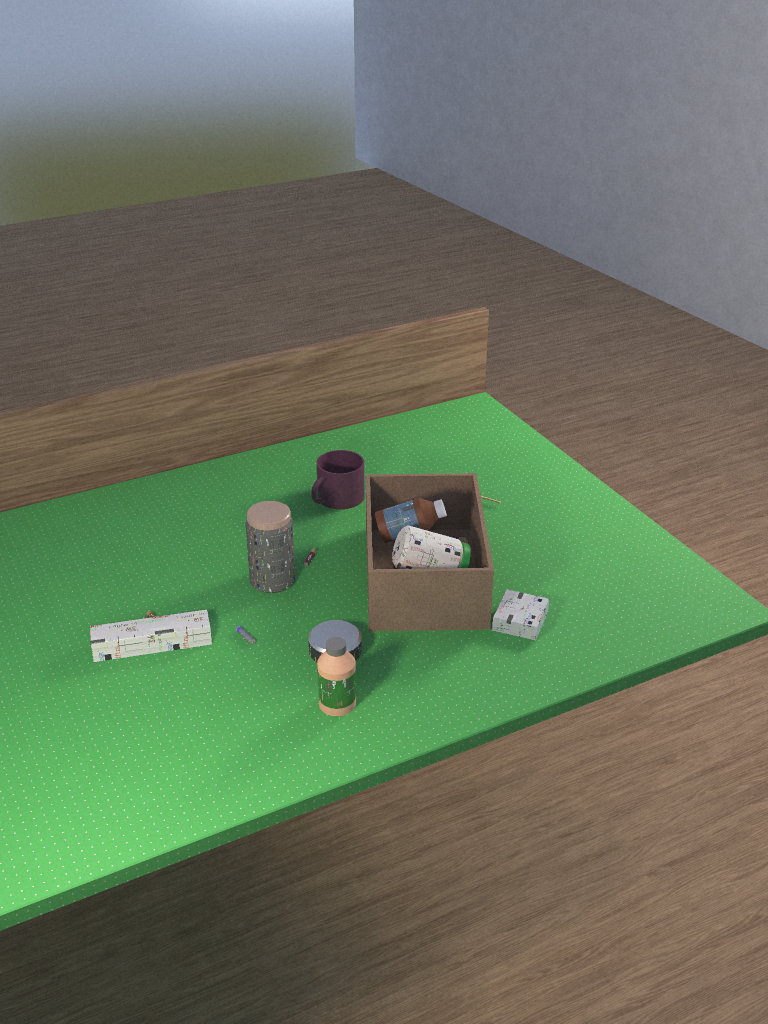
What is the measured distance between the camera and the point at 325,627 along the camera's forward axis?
1881mm

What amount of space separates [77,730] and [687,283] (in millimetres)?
3909

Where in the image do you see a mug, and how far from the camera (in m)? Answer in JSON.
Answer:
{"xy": [339, 480], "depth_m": 2.203}

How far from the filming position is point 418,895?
8.085 feet

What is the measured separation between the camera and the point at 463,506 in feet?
7.051

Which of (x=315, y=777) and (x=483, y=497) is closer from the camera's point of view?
(x=315, y=777)

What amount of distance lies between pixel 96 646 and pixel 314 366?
2.736 ft

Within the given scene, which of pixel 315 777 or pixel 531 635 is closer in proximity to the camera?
pixel 315 777

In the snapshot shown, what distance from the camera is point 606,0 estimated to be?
16.068 feet

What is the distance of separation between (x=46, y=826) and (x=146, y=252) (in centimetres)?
442.5

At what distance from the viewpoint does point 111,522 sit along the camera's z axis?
219.9 cm

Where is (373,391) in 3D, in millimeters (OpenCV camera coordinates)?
(-23, -260, 2529)

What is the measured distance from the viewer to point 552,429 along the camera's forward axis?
4.161 m

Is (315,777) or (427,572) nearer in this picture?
(315,777)

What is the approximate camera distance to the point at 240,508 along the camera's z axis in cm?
224.0

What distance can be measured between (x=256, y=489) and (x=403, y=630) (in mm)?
522

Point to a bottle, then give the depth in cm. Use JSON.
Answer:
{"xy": [408, 516], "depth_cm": 198.2}

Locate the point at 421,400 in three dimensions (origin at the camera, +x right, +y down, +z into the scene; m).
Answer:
(0.083, -0.247, 2.604)

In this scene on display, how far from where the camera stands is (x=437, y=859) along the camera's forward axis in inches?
100.18
